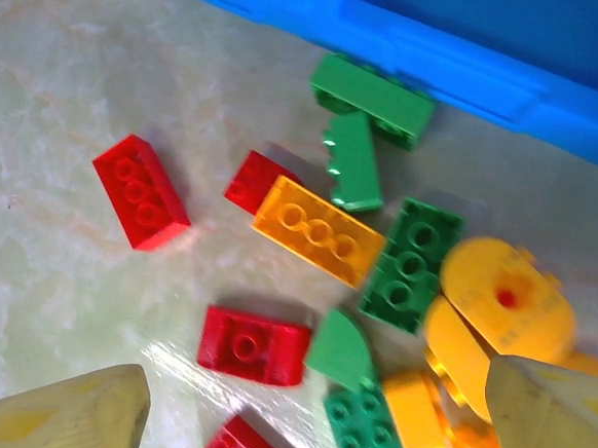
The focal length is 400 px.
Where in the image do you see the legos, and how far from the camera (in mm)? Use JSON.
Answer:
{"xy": [414, 263], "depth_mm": 201}

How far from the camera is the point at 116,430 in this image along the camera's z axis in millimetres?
82

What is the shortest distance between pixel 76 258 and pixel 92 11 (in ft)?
0.582

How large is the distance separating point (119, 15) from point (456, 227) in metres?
0.268

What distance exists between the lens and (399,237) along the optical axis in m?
0.204

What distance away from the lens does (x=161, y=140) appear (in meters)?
0.264

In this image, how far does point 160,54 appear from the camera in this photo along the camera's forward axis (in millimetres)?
272

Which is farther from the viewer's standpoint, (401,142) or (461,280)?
(401,142)

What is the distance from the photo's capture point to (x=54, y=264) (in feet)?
0.888

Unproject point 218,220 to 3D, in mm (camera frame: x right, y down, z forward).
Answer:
(-50, -2, 248)

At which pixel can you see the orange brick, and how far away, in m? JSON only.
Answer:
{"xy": [316, 232], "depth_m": 0.212}

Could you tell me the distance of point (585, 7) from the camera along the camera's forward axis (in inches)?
8.39

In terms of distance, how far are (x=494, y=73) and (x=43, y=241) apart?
0.290 meters

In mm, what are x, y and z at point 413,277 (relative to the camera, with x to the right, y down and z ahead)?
(57, 27, 198)

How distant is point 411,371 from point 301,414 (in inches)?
2.60

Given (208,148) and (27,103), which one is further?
(27,103)

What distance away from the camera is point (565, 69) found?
0.211 meters

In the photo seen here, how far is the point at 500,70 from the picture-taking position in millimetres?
168

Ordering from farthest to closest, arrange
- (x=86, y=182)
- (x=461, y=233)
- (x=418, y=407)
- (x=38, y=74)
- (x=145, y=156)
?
(x=38, y=74), (x=86, y=182), (x=145, y=156), (x=461, y=233), (x=418, y=407)
